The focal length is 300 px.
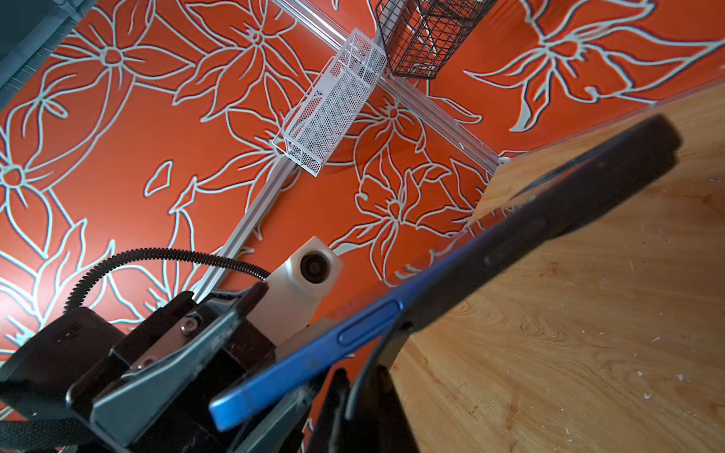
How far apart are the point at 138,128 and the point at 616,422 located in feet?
2.819

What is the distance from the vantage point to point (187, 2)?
647mm

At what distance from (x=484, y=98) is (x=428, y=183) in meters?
0.219

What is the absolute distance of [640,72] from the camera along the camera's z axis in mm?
404

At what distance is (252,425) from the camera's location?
12.9 centimetres

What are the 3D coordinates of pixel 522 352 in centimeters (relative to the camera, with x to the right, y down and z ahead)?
(20.0, 14.7, 37.8)

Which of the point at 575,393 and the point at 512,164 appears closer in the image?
the point at 575,393

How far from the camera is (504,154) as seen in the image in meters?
0.725

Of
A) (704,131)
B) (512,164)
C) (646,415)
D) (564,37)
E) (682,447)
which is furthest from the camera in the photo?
(512,164)

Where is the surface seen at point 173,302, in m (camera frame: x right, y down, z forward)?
(-0.106, 0.040, 0.166)

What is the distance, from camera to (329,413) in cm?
7.4

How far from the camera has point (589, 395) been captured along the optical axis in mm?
288

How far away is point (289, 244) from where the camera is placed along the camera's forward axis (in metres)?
0.675

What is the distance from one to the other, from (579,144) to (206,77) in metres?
0.759

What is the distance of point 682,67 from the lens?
14.62 inches

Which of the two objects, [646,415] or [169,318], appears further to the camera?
[646,415]

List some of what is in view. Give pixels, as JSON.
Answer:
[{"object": "black phone case", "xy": [565, 200]}]

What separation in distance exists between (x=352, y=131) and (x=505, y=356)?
538mm
